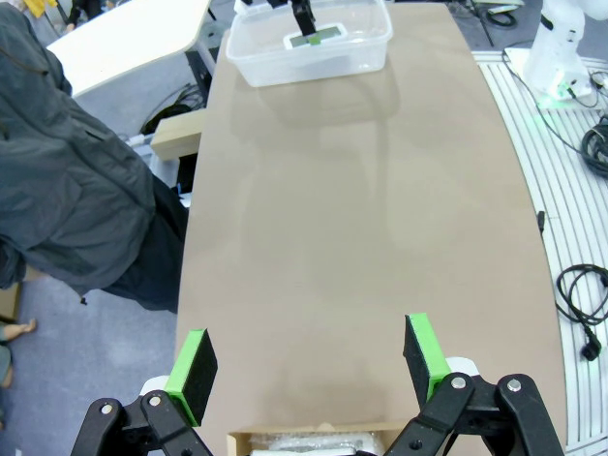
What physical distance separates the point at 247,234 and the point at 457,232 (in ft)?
1.109

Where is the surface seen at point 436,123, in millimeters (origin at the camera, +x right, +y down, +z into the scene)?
(243, -193, 597)

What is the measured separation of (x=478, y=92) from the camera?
0.612 metres

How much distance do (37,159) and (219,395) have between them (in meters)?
0.470

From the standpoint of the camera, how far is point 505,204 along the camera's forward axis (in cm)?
51.1

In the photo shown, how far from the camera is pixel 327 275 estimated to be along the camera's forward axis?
0.523 m

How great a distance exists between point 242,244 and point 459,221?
0.351m

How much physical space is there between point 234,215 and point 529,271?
1.615 ft

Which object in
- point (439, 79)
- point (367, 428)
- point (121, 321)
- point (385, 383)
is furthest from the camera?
point (121, 321)

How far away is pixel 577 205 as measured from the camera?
0.610 meters

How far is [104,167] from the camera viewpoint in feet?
1.942

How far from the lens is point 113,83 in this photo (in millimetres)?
2450

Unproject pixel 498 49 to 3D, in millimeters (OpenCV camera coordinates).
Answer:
(1240, -1145, 1809)

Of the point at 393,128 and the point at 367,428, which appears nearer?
the point at 367,428

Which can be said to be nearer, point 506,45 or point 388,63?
point 388,63

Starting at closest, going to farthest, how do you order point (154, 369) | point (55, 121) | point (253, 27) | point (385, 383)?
point (385, 383) < point (55, 121) < point (253, 27) < point (154, 369)

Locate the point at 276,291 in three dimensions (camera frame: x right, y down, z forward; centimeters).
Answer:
(-4.2, 9.7, 52.8)

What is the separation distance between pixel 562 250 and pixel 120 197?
890mm

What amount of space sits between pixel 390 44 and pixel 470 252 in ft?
1.648

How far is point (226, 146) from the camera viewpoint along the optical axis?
664 millimetres

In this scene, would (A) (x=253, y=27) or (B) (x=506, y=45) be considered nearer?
(A) (x=253, y=27)

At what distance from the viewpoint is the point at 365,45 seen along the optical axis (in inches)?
23.38

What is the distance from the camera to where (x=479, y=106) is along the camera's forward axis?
59.7 centimetres
